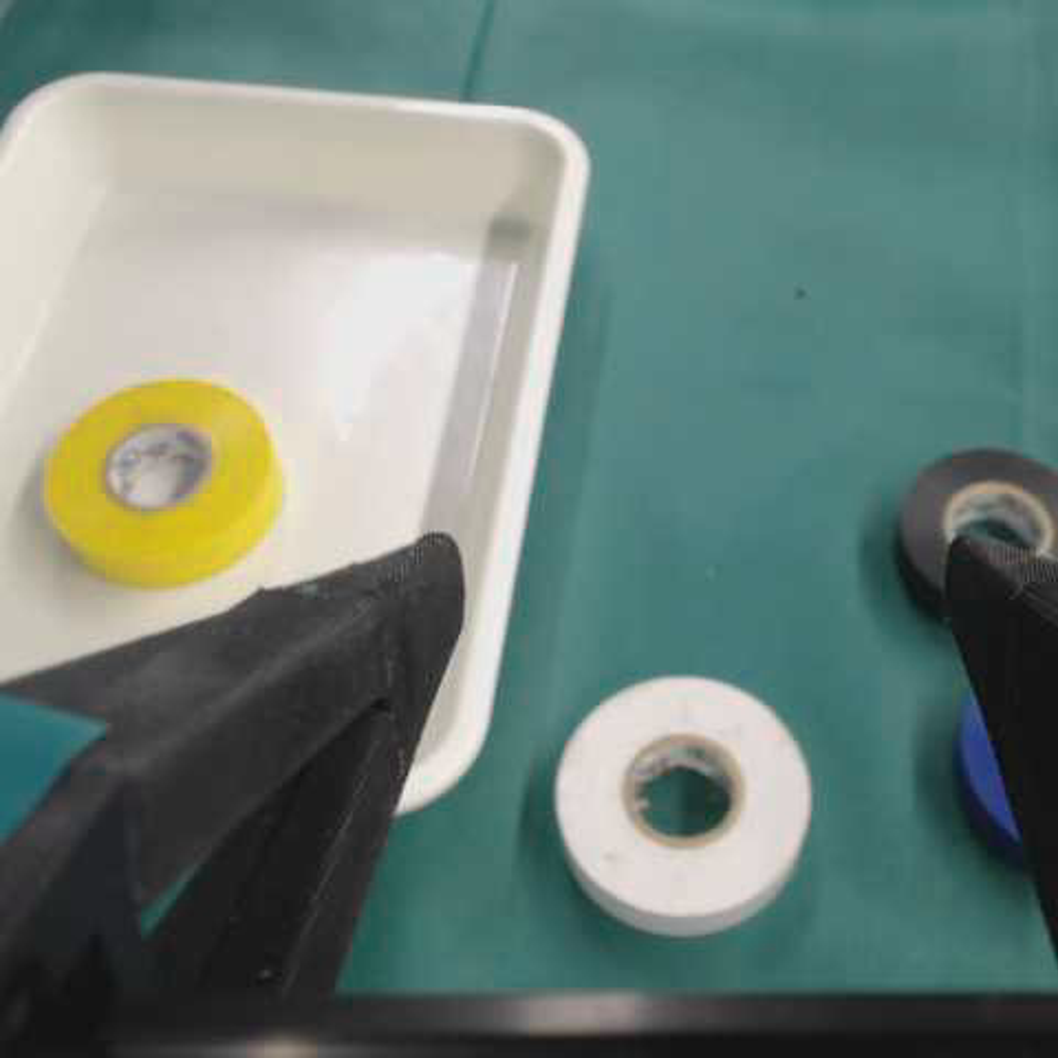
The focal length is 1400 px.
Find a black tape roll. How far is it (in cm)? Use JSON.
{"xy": [1001, 494], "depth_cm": 48.5}
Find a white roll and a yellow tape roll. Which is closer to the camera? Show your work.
White roll: pixel (677, 887), depth ≈ 40.3 cm
Yellow tape roll: pixel (164, 486), depth ≈ 47.6 cm
Depths: 40.3 < 47.6
Closer to the camera: white roll
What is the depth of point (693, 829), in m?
0.427
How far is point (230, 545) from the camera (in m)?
0.464
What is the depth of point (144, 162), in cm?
56.1
